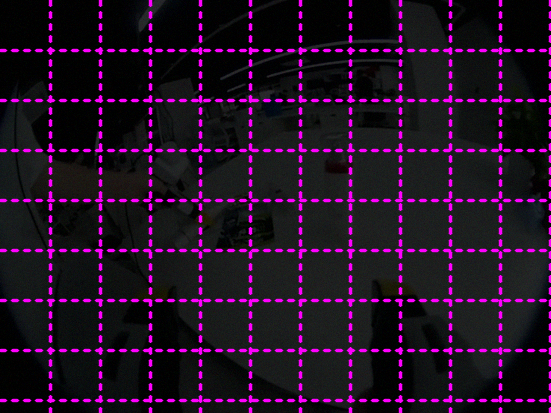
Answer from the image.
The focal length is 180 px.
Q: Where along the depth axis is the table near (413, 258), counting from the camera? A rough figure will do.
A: ~200 millimeters
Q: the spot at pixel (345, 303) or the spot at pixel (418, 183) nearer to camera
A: the spot at pixel (345, 303)
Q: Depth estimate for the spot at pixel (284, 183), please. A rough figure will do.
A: ~501 millimeters
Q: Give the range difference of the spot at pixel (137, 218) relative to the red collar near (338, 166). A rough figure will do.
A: ~1268 millimeters
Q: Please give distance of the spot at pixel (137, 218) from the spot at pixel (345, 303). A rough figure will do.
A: ~1997 millimeters
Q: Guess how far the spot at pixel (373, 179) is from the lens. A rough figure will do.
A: ~412 millimeters
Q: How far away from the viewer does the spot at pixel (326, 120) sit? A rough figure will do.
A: ~2152 millimeters
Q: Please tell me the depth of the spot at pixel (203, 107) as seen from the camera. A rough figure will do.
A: ~4810 millimeters
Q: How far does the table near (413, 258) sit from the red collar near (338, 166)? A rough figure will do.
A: ~181 millimeters
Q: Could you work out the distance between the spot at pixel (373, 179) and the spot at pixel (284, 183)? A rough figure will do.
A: ~244 millimeters
